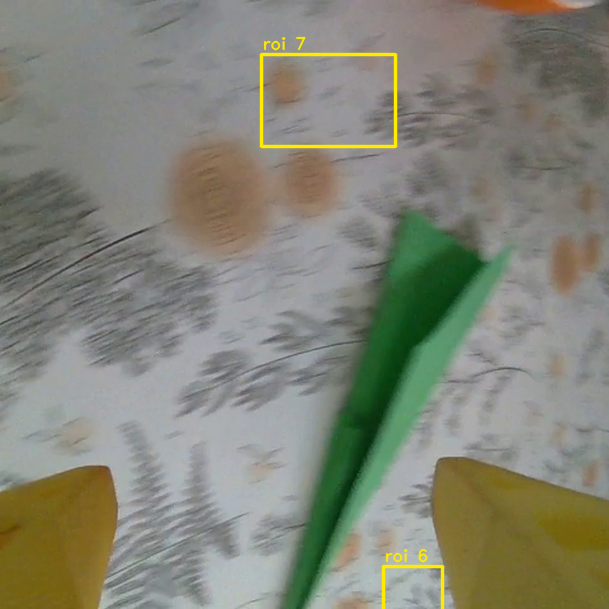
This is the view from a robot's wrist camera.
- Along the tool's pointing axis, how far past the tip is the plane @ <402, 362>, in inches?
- around 4.9 inches
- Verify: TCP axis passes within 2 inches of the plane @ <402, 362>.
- no
